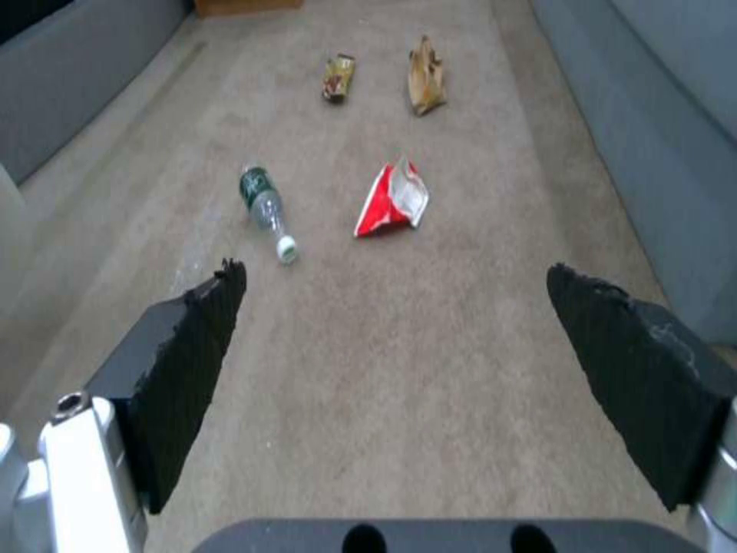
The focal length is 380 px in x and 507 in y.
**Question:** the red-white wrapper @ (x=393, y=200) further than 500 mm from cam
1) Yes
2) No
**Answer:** 1

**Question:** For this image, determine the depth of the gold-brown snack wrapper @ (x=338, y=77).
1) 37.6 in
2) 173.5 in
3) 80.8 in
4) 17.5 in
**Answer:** 1

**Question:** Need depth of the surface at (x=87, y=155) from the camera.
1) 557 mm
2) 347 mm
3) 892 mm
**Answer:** 3

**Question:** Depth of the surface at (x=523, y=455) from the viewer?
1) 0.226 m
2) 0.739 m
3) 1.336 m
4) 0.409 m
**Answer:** 4

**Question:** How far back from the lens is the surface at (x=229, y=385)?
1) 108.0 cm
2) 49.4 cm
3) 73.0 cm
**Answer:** 2

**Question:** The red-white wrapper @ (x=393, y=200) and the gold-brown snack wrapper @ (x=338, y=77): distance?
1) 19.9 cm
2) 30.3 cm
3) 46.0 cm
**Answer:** 3

